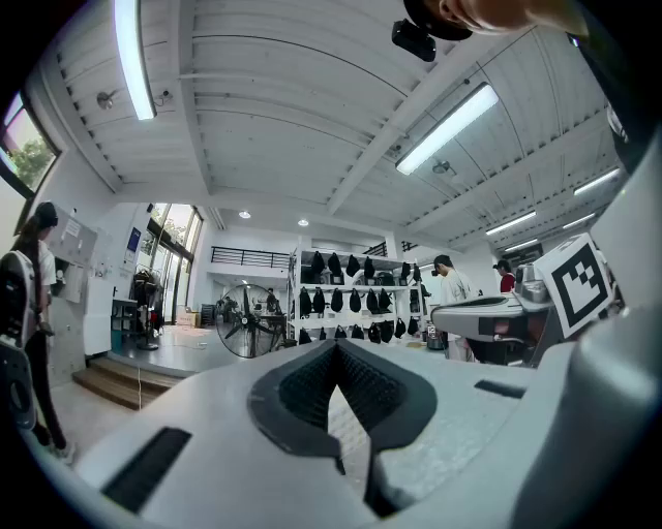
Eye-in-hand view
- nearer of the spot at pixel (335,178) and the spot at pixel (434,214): The spot at pixel (335,178).
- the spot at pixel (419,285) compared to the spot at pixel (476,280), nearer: The spot at pixel (419,285).
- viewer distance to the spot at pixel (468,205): 2.10 meters.
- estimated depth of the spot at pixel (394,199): 2.52 meters.
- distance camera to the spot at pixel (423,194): 2.34 meters.
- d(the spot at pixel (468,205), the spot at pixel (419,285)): 1.66 meters.
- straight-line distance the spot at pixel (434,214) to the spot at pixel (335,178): 2.11 meters.
